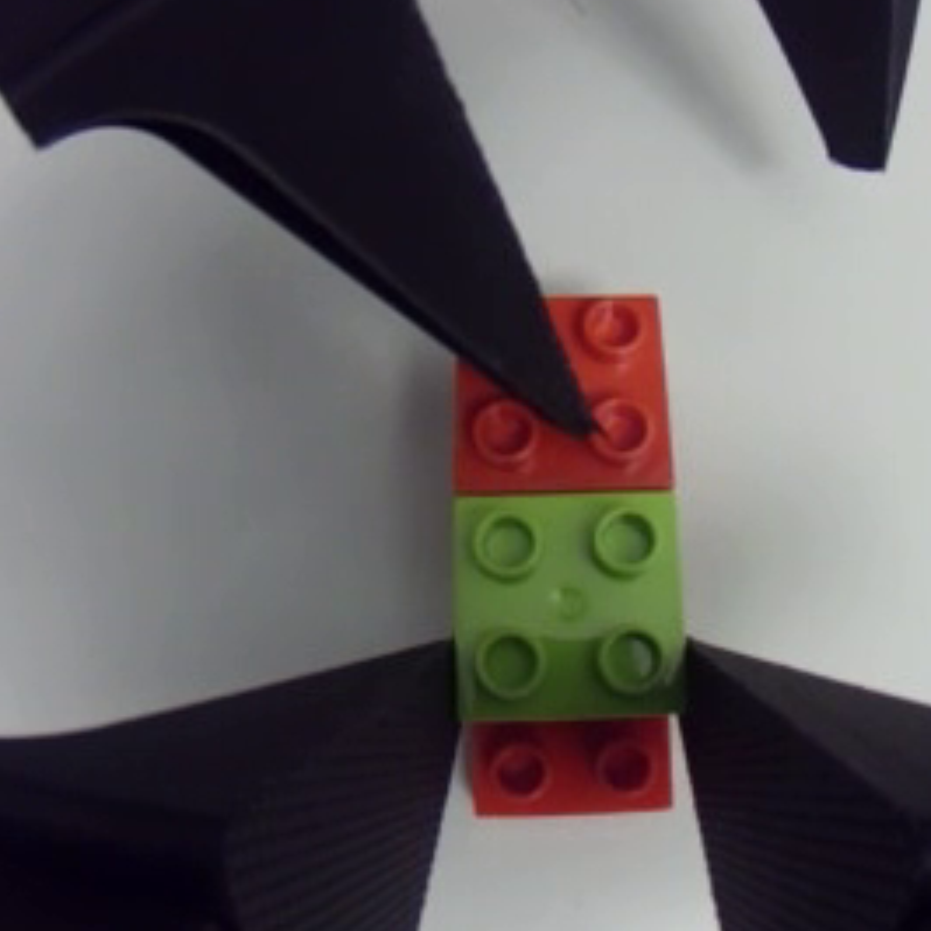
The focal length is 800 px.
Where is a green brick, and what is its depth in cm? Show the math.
Pixel: (568, 558)
Edge pixels: (456, 607), (680, 607)
Span in the image = 680 - 456 = 224 px
Real span ≈ 2.9 cm
Depth = focal length × real span / span in the image = 800 × 2.9 / 224 = 10.4 cm
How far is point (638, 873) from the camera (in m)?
0.119
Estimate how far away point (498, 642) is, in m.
0.101
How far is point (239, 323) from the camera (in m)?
0.149
